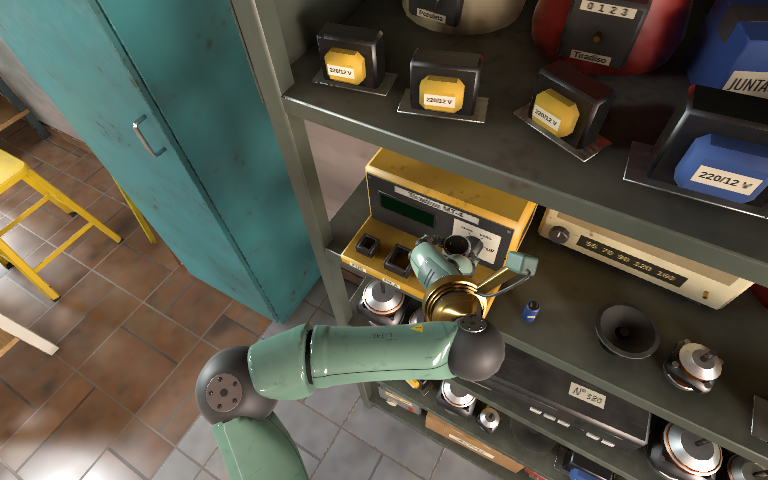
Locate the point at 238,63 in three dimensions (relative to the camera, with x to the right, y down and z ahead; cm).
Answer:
(-34.5, -41.9, 102.9)

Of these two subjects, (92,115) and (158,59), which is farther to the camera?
(92,115)

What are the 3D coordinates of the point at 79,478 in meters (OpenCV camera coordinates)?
(-1.031, 0.807, 1.468)

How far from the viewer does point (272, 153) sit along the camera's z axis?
127.1cm

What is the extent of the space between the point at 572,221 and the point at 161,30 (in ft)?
2.696

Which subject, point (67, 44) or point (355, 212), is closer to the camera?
point (355, 212)

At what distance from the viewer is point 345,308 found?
0.919 meters

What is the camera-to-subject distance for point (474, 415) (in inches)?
44.29

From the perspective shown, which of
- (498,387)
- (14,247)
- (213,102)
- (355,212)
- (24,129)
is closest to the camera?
(355,212)

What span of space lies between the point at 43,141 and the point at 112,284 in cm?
124.0

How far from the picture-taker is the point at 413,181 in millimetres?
610

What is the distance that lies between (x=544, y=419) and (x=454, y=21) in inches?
28.23

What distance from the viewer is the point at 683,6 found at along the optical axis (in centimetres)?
42.7

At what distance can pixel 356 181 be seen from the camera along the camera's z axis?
1290 mm

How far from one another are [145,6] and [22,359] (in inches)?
64.87

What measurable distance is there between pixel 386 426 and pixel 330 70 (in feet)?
4.421

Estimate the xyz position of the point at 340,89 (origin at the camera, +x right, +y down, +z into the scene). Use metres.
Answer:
(-0.048, -0.166, 0.479)

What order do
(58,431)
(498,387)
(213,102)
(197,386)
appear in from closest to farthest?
(197,386) → (498,387) → (213,102) → (58,431)

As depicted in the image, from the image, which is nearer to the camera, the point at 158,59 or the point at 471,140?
the point at 471,140

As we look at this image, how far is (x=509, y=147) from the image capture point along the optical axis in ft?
1.354

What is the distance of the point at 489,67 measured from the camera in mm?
489

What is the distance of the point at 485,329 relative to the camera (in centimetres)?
36.9

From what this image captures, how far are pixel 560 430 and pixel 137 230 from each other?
6.628 feet
